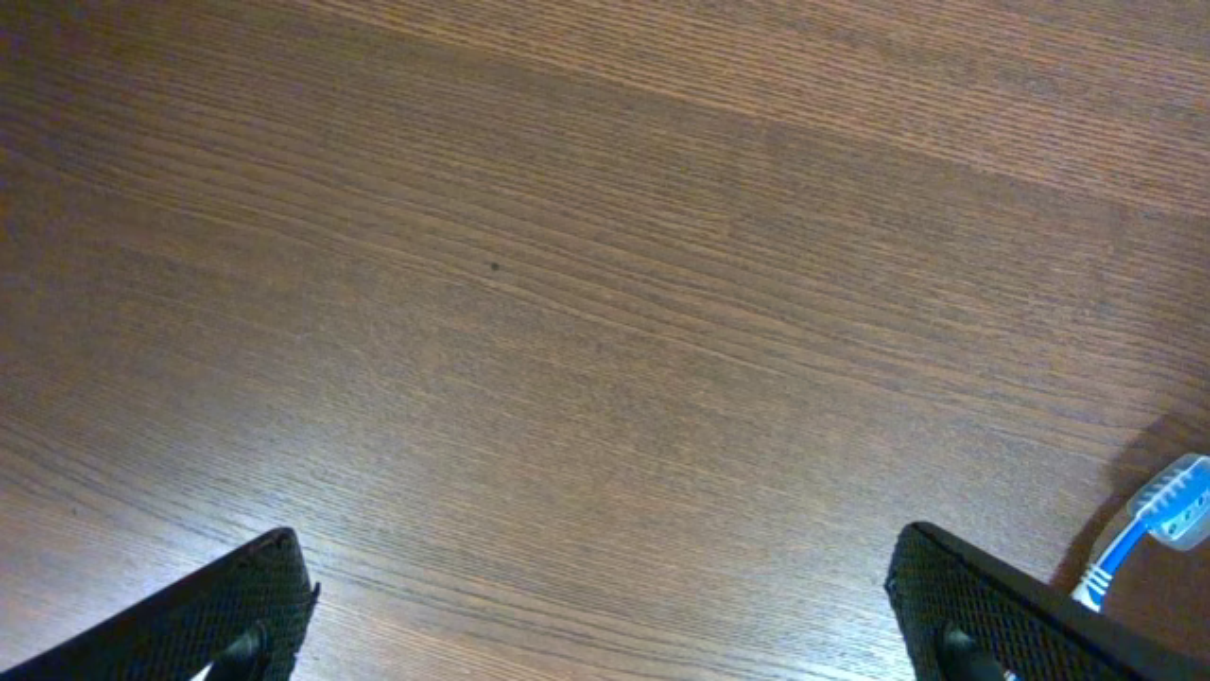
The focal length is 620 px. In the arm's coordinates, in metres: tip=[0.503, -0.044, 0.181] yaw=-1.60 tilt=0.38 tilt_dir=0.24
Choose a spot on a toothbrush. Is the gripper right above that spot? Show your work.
Toothbrush: at (1146, 528)
Going straight down, the gripper lands at: (649, 378)
Offset right in the picture ~ 0.210 m
Offset up in the picture ~ -0.056 m
Picture right, in the arm's axes = (cos(yaw), sin(yaw)) = (cos(-1.60), sin(-1.60)) = (-0.029, -1.000)
Picture up, in the arm's axes = (-sin(yaw), cos(yaw)) = (1.000, -0.029)
Move = offset right * picture right + offset up * picture up = 0.210 * (-0.029, -1.000) + (-0.056) * (1.000, -0.029) = (-0.062, -0.208) m
Target = tip + move = (0.503, -0.044) + (-0.062, -0.208) = (0.441, -0.252) m
Length of the move = sqrt((-0.062)**2 + (-0.208)**2) = 0.217 m
Lined up (within 0.02 m)? 0.217 >= 0.02, so no
